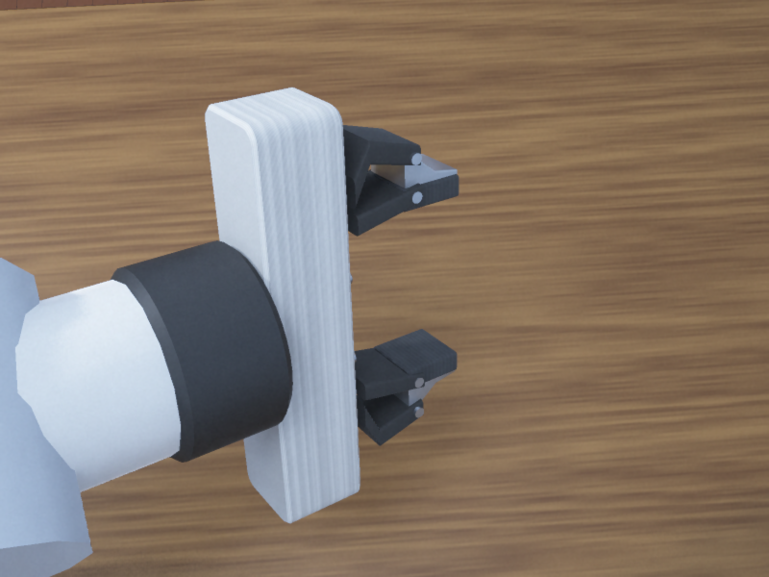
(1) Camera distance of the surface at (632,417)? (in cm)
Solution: roughly 54.1 cm
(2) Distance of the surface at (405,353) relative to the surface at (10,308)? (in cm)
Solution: roughly 16.5 cm
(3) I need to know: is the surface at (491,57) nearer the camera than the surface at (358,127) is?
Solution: no
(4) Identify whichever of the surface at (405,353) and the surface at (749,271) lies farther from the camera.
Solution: the surface at (749,271)
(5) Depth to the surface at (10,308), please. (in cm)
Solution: roughly 28.8 cm
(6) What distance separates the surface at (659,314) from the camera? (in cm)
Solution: roughly 56.4 cm
